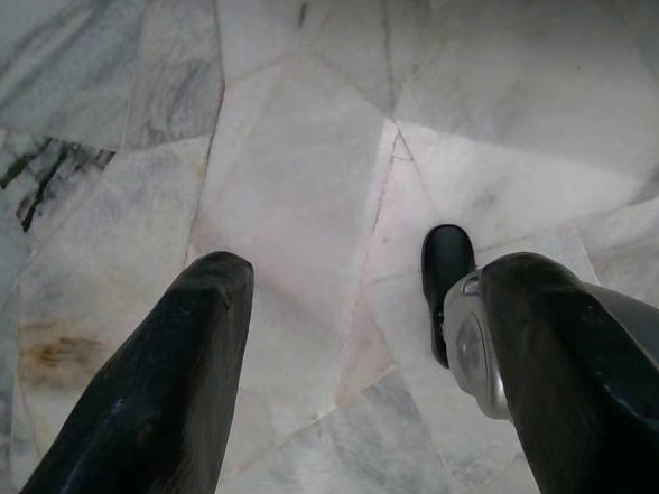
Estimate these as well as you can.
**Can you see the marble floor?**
Yes.

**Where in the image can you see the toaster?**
This photo doesn't show any toaster.

